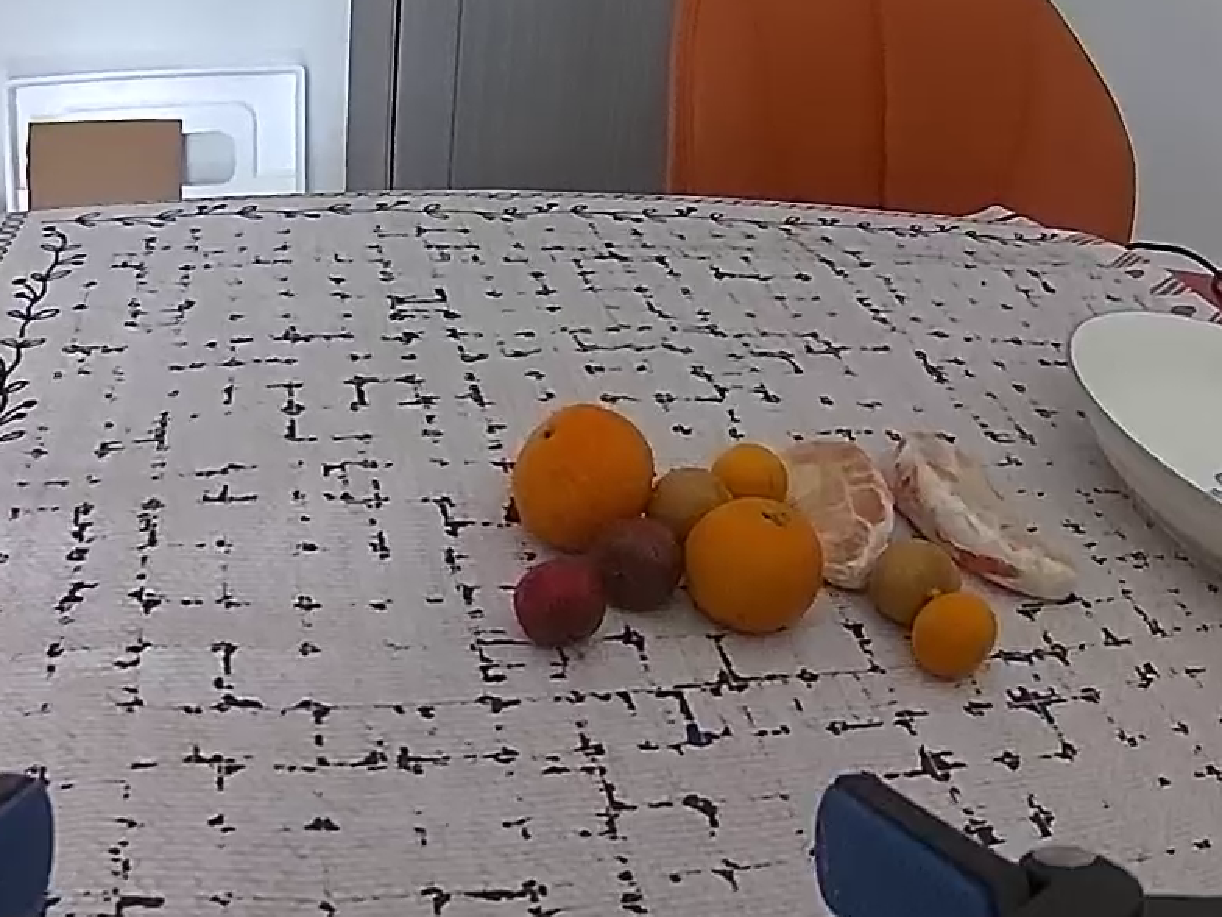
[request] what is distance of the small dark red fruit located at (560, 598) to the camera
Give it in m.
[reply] 0.298
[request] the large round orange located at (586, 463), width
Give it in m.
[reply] 0.043
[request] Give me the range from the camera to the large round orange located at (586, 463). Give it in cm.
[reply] 32.7
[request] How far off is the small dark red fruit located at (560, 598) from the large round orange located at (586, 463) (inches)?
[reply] 1.8
